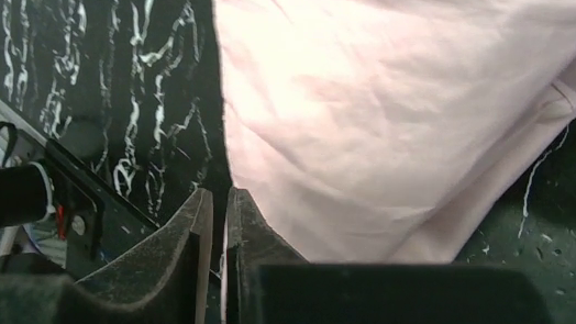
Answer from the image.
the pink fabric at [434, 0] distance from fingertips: 3.4in.
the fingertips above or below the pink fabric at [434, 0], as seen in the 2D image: Below.
